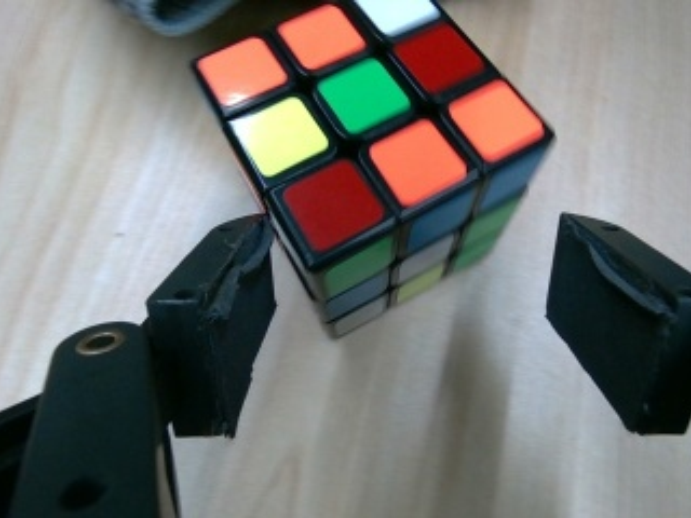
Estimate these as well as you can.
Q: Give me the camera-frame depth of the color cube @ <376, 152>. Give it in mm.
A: 89
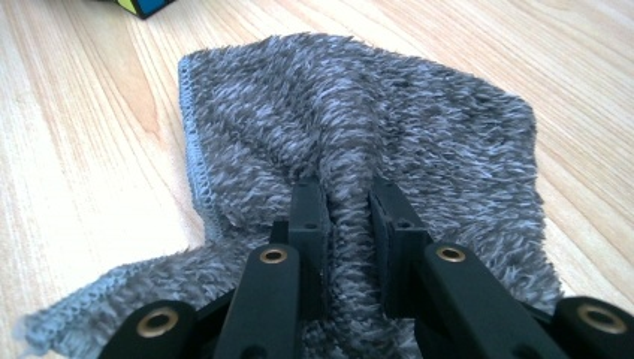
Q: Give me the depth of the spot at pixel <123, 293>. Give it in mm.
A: 85
